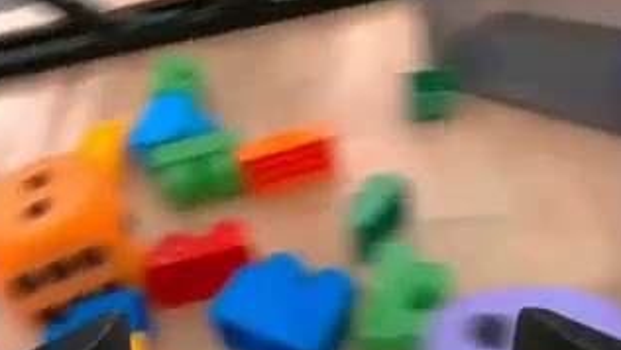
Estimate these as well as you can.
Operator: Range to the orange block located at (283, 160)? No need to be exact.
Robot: 43 cm
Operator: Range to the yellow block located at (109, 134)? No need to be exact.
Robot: 50 cm
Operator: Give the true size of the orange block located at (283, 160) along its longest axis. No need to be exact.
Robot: 6 cm
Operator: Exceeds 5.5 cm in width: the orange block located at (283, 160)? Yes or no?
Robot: No
